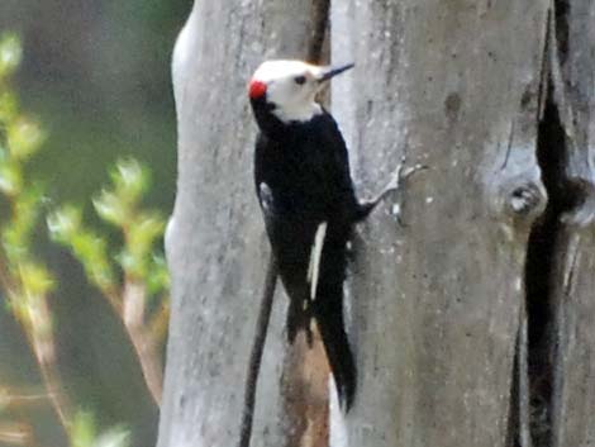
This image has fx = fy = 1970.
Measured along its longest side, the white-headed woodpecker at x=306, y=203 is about 22 cm.
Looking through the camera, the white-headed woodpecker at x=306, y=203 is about 121 cm away.
